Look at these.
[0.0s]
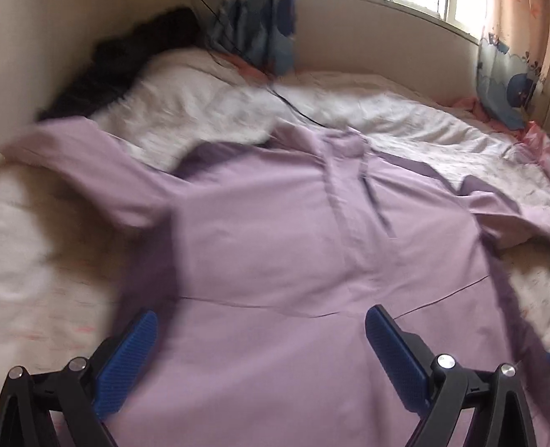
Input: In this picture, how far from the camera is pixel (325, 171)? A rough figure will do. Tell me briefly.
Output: Looking through the camera, pixel (325, 171) is about 0.41 meters away.
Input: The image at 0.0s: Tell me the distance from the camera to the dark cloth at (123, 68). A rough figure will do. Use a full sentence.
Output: From where the picture was taken, the dark cloth at (123, 68) is about 0.51 meters away.
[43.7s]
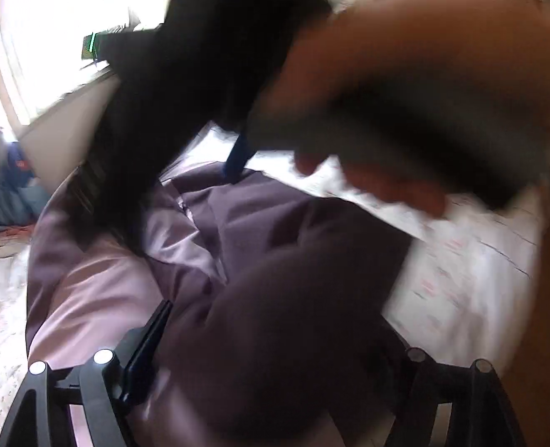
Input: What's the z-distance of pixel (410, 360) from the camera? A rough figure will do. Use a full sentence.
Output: In this image, the depth of pixel (410, 360) is roughly 0.07 meters.
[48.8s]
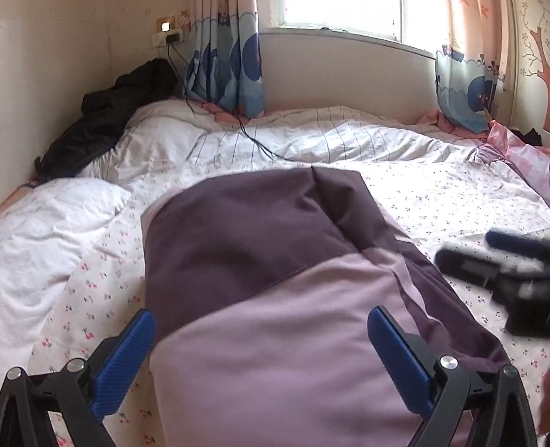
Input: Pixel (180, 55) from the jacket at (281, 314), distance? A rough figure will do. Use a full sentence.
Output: The vector from pixel (180, 55) to the jacket at (281, 314) has a length of 1.11 meters.
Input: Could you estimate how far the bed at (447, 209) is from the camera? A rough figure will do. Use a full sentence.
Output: In this image, the depth of the bed at (447, 209) is roughly 0.51 meters.
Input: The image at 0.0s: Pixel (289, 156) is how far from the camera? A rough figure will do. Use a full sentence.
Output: The estimated depth of pixel (289, 156) from the camera is 0.42 meters.
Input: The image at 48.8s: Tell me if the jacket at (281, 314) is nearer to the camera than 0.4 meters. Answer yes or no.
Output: Yes.
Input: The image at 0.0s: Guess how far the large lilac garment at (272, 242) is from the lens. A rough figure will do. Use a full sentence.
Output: As far as I can tell, the large lilac garment at (272, 242) is 0.28 meters from the camera.
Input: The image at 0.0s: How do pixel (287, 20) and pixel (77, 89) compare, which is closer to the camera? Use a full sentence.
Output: In the depth comparison of pixel (287, 20) and pixel (77, 89), the closer one is pixel (77, 89).
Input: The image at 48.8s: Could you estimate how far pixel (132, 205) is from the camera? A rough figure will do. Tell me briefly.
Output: The scene depth at pixel (132, 205) is 0.52 meters.
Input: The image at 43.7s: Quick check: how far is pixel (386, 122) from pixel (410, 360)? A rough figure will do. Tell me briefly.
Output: The Euclidean distance from pixel (386, 122) to pixel (410, 360) measures 0.07 meters.
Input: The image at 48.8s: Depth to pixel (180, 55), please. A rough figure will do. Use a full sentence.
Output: As far as I can tell, pixel (180, 55) is 0.85 meters from the camera.
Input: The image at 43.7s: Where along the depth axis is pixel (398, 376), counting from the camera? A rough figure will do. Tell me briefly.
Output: The depth of pixel (398, 376) is 0.07 meters.
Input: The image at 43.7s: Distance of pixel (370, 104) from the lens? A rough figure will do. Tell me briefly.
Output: The z-distance from the camera to pixel (370, 104) is 0.05 meters.
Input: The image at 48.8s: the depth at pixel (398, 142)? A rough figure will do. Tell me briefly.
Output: Pixel (398, 142) appears at a camera distance of 0.80 meters.
